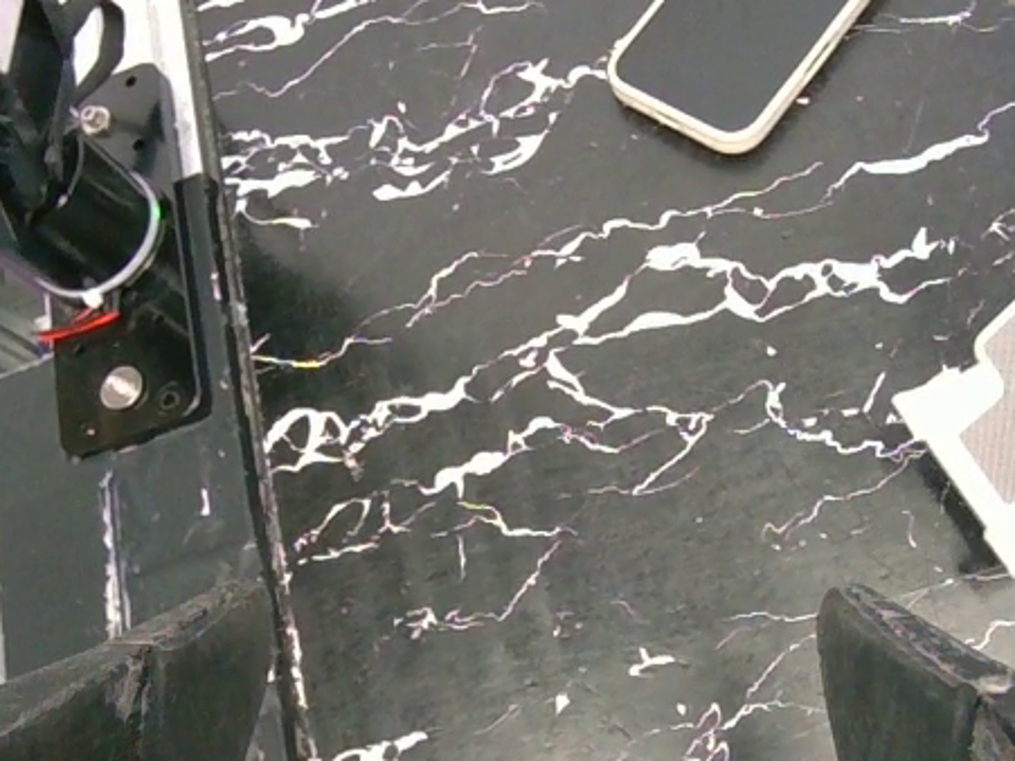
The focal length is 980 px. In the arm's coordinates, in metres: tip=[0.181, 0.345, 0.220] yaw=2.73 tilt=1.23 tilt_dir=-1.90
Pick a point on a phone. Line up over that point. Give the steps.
Phone: at (719, 59)
Going straight down, the gripper lands at: (697, 734)
Error right in the picture: about 0.025 m
Error up in the picture: about 0.272 m
Picture right, in the arm's axes = (cos(yaw), sin(yaw)) = (cos(2.73), sin(2.73)) = (-0.916, 0.400)
Picture up, in the arm's axes = (-sin(yaw), cos(yaw)) = (-0.400, -0.916)
Move = error right * picture right + error up * picture up = 0.025 * (-0.916, 0.400) + 0.272 * (-0.400, -0.916) = (-0.132, -0.239) m
Goal = tip + move = (0.181, 0.345) + (-0.132, -0.239) = (0.049, 0.106) m
Length of the move = sqrt((-0.132)^2 + (-0.239)^2) = 0.273 m
Lined up to begin with (within 0.02 m)? 0.273 >= 0.02, so no
